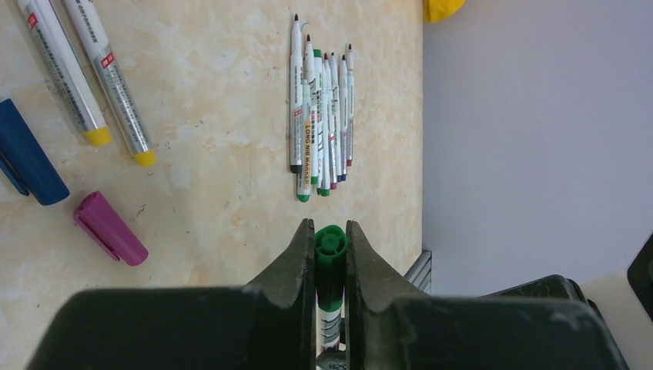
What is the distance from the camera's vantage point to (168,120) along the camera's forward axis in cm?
18.9

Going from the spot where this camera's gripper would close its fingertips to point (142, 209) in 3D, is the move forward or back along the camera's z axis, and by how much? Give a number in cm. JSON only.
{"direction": "forward", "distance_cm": 2.9}

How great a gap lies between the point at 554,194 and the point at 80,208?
725 mm

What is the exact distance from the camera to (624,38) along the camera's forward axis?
54.4 centimetres

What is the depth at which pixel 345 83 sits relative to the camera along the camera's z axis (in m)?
0.356

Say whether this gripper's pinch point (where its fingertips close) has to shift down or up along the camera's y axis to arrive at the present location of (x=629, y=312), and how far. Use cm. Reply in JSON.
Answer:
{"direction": "down", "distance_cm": 3.9}

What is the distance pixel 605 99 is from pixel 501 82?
170 mm

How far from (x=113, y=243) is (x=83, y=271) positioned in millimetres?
18

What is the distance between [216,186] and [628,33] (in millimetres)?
695

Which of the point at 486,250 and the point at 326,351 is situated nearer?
the point at 326,351

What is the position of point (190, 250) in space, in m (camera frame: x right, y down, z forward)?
(-0.088, 0.041, 0.207)

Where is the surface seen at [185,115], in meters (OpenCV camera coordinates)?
(-0.088, -0.042, 0.198)

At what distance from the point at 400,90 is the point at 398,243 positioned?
0.841 feet

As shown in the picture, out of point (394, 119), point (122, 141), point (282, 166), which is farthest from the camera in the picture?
point (394, 119)

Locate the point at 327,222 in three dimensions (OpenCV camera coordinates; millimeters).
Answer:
(-5, 40, 356)

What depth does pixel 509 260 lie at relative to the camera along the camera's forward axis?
2.283ft

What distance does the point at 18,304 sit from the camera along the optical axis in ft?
0.444

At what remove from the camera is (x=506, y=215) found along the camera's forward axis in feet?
2.243

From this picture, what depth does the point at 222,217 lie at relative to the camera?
0.228 m

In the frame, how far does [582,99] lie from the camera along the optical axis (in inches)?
23.07

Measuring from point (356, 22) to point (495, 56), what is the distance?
391 millimetres

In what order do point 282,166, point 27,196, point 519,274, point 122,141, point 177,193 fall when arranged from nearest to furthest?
point 27,196 < point 122,141 < point 177,193 < point 282,166 < point 519,274

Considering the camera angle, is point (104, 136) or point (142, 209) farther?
point (142, 209)

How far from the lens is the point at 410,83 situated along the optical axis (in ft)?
1.917

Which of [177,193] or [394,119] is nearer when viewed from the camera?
[177,193]

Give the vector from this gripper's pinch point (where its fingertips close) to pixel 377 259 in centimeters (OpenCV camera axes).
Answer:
(1.3, 0.3, -5.1)

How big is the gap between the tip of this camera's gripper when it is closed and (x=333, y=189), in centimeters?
20.0
